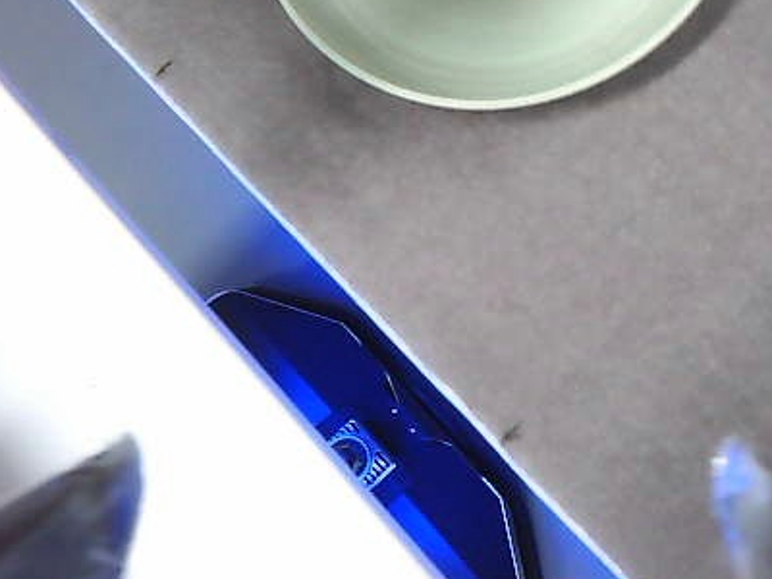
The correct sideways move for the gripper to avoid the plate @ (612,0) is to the left.
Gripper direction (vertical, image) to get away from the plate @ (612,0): down.
